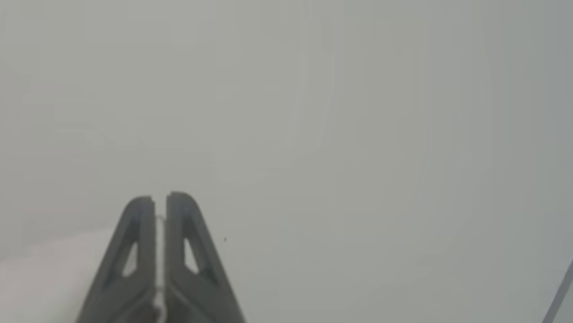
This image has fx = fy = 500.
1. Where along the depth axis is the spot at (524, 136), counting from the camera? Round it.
Roughly 0.40 metres
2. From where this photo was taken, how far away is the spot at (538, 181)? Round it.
Roughly 0.41 metres
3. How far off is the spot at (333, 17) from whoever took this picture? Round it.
Roughly 0.37 metres
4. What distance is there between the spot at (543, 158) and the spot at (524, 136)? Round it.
Roughly 0.02 metres
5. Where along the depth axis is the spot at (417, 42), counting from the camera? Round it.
Roughly 0.38 metres
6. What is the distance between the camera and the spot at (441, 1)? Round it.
Roughly 0.38 metres
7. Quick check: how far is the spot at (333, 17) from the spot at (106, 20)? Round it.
Roughly 0.16 metres
